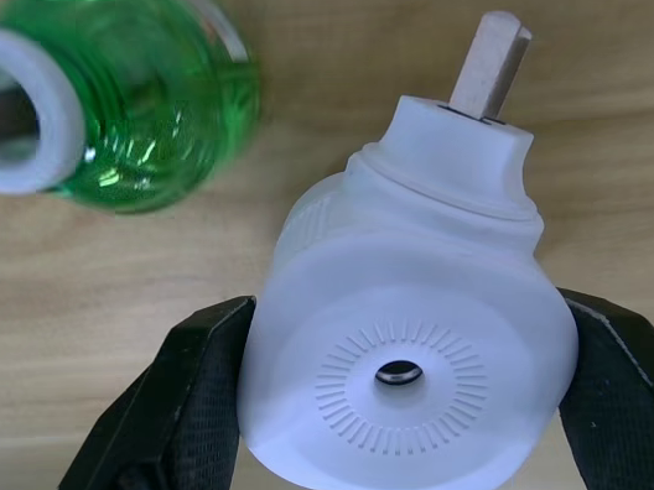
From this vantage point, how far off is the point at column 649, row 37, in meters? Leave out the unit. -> 0.093
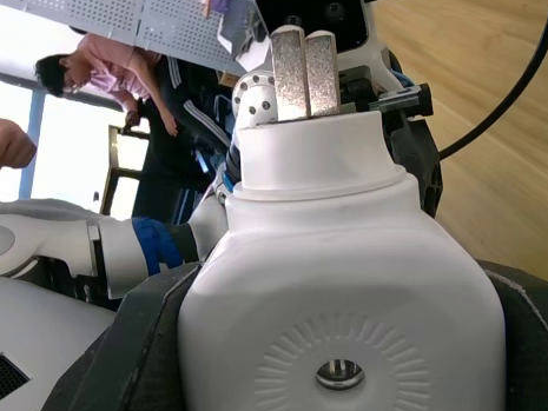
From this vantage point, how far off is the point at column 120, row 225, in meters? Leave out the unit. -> 0.373
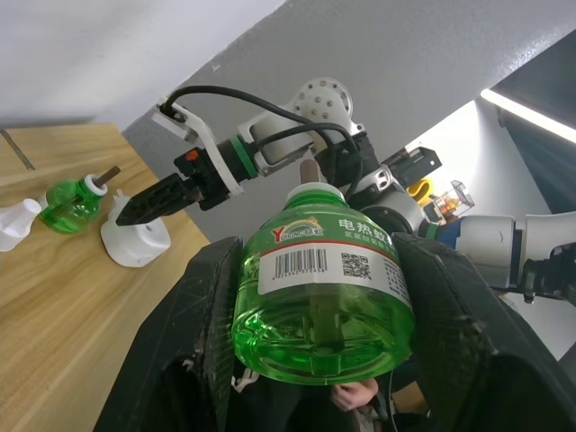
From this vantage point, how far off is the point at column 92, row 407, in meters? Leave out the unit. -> 0.271
